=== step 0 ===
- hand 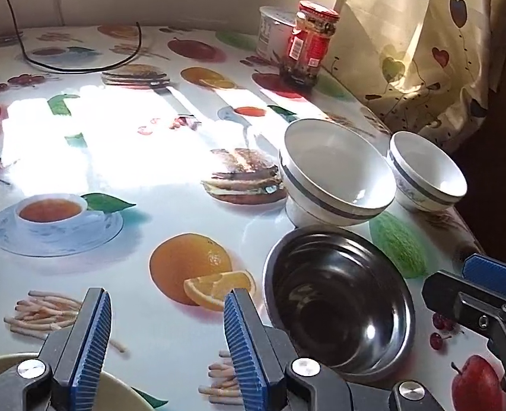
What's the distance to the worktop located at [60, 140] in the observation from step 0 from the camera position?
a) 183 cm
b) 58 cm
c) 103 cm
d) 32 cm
d) 32 cm
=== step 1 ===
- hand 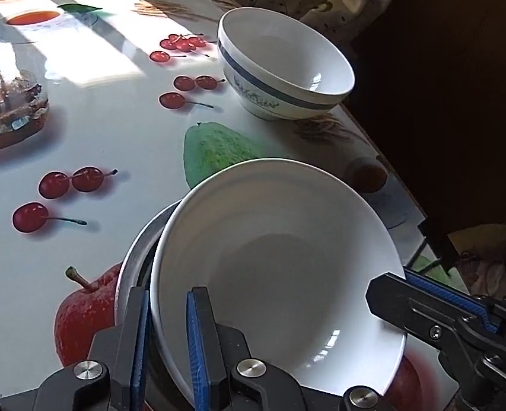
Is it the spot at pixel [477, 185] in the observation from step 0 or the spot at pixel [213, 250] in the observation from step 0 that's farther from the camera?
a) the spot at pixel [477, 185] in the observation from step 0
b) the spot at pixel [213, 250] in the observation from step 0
a) the spot at pixel [477, 185] in the observation from step 0
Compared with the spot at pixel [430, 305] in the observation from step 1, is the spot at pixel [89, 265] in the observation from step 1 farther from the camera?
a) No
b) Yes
b) Yes
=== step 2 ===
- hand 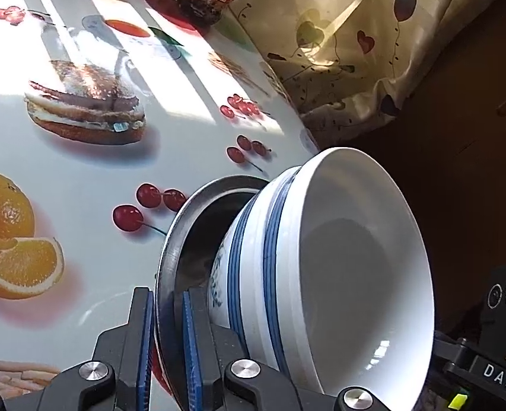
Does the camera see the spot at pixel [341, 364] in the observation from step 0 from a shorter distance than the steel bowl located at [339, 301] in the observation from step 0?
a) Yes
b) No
a) Yes
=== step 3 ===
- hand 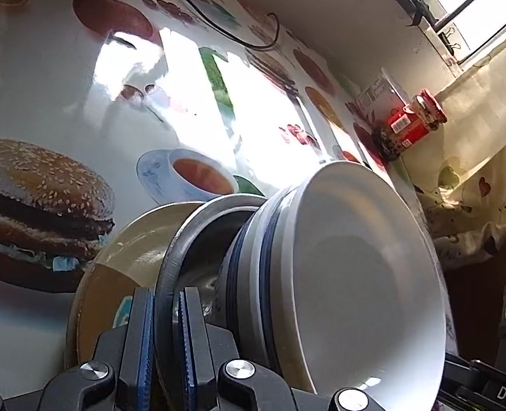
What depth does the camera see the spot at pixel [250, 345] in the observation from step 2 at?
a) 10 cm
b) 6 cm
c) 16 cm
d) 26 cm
a) 10 cm
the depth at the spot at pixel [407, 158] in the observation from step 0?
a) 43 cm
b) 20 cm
a) 43 cm
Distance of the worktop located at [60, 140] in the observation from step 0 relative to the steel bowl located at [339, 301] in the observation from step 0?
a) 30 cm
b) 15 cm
a) 30 cm
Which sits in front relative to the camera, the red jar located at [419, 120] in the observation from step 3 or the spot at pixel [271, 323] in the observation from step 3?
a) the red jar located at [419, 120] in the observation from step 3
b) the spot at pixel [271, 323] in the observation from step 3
b) the spot at pixel [271, 323] in the observation from step 3
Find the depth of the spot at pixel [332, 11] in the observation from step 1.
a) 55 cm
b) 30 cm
a) 55 cm
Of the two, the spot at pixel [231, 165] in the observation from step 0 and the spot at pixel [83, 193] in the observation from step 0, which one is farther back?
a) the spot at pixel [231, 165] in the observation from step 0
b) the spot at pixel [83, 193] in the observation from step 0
a) the spot at pixel [231, 165] in the observation from step 0
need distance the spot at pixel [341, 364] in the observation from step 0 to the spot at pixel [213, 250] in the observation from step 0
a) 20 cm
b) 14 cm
b) 14 cm
